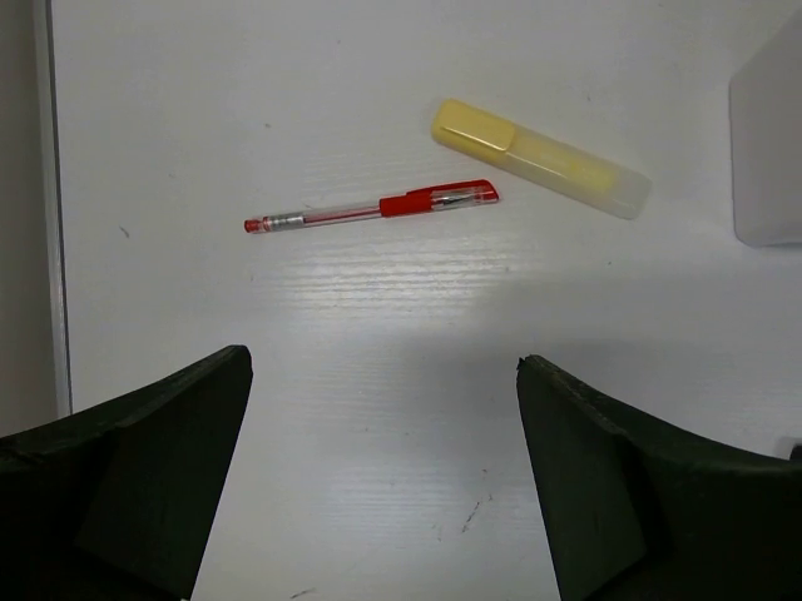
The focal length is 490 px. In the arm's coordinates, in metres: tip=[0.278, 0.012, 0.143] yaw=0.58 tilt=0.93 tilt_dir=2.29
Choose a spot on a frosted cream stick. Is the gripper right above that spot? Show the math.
Frosted cream stick: at (541, 162)
Going straight down, the gripper lands at: (433, 341)
Gap right in the picture ≈ 0.059 m
Gap up in the picture ≈ 0.096 m
Picture right, in the arm's axes = (cos(yaw), sin(yaw)) = (cos(0.58), sin(0.58)) = (0.836, 0.548)
Picture up, in the arm's axes = (-sin(yaw), cos(yaw)) = (-0.548, 0.836)
Move = gap right × picture right + gap up × picture up = 0.059 × (0.836, 0.548) + 0.096 × (-0.548, 0.836) = (-0.003, 0.113) m
Goal = tip + move = (0.278, 0.012) + (-0.003, 0.113) = (0.275, 0.125) m
Distance to move = √((-0.003)² + 0.113²) = 0.113 m
Lined up (within 0.02 m)? 0.113 ≥ 0.02, so no
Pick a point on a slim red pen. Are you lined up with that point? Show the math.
Slim red pen: at (377, 208)
Going straight down, the gripper lands at: (433, 341)
Gap right in the picture ≈ -0.033 m
Gap up in the picture ≈ 0.076 m
Picture right, in the arm's axes = (cos(yaw), sin(yaw)) = (cos(0.58), sin(0.58)) = (0.836, 0.548)
Picture up, in the arm's axes = (-sin(yaw), cos(yaw)) = (-0.548, 0.836)
Move = gap right × picture right + gap up × picture up = -0.033 × (0.836, 0.548) + 0.076 × (-0.548, 0.836) = (-0.069, 0.045) m
Goal = tip + move = (0.278, 0.012) + (-0.069, 0.045) = (0.209, 0.057) m
Distance to move = √((-0.069)² + 0.045²) = 0.082 m
Lined up (within 0.02 m)? 0.082 ≥ 0.02, so no
